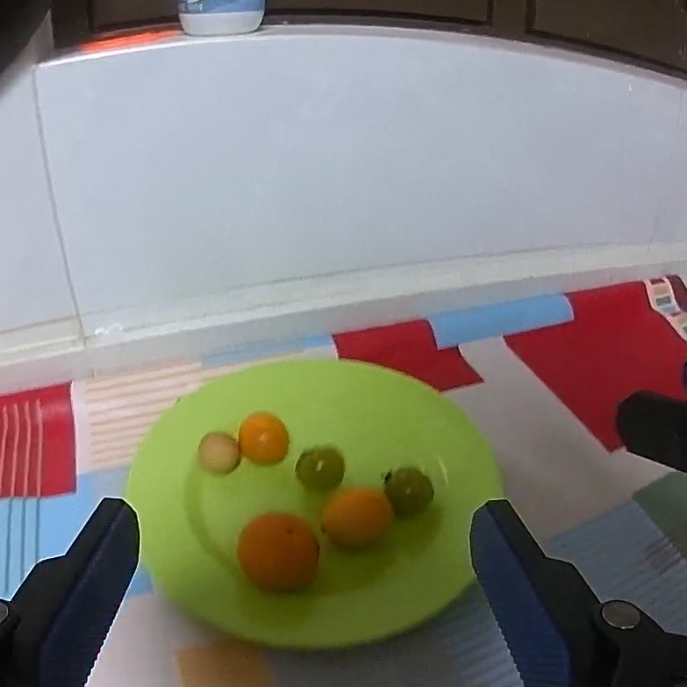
Where is the green plate at (x=425, y=420) relative to the largest orange at (x=278, y=549) in the image, left or right?

Right.

Considering the location of the green plate at (x=425, y=420), what displacement along the camera's left/right, up/down and forward/back would the smaller orange fruit at (x=357, y=517) need to reach it? A rough figure will do.

Right: 53 mm; up: 42 mm; forward: 79 mm.

vertically in the picture, does the largest orange at (x=278, y=549) go down or up to reach the green plate at (x=425, y=420)?

Up.

Is the measured width of the largest orange at (x=278, y=549) above 89 mm? Answer yes or no.

No.

Would the smaller orange fruit at (x=357, y=517) be too wide to fit between fingers spread 20 mm apart? Answer yes or no.

Yes.

